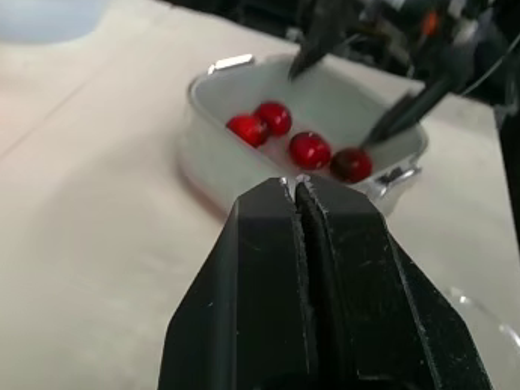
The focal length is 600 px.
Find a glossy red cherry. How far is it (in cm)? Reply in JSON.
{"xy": [308, 148], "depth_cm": 44.4}
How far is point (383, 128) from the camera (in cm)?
41.5
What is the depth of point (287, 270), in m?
0.07
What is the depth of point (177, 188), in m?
0.43
